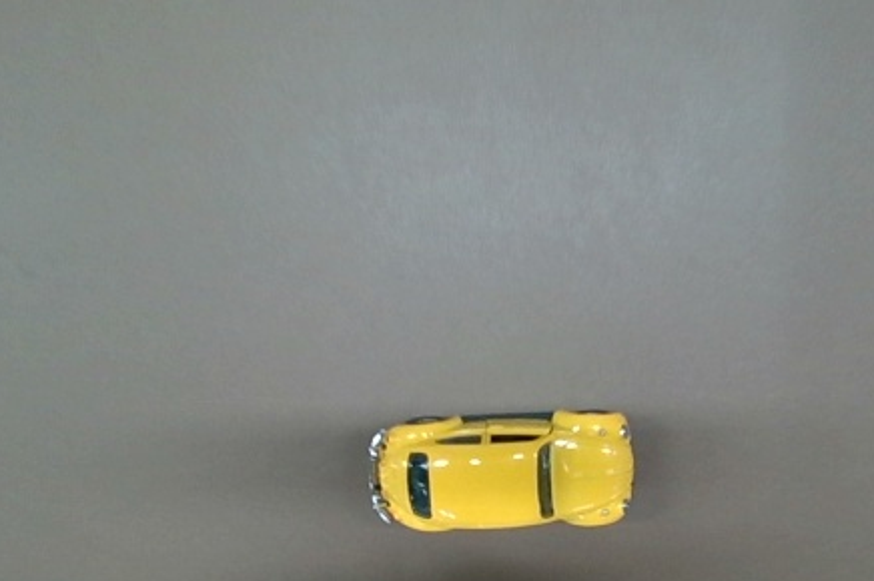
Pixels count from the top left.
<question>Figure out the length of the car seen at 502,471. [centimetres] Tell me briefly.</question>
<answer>Taking its longest dimension, the car seen at 502,471 measures about 10.6 cm.</answer>
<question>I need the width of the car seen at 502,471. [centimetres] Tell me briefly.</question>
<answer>The car seen at 502,471 measures 4.4 cm across.</answer>
